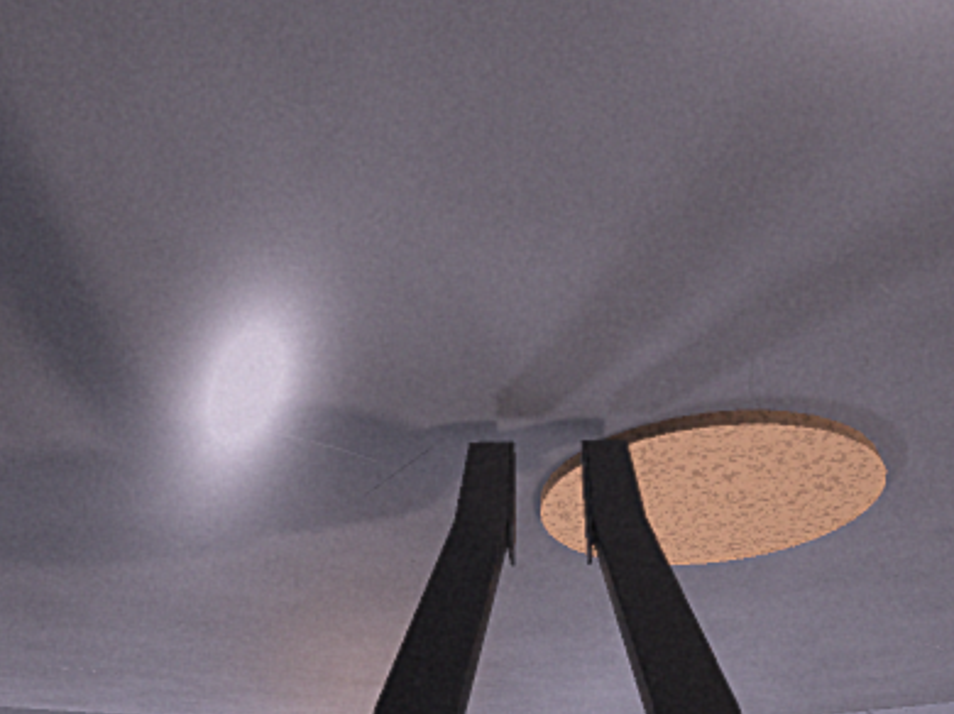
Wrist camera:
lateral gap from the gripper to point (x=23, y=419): left 124 millimetres
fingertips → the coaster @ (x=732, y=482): 56 millimetres
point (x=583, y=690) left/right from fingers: right 43 millimetres
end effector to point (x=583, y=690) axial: 8 millimetres
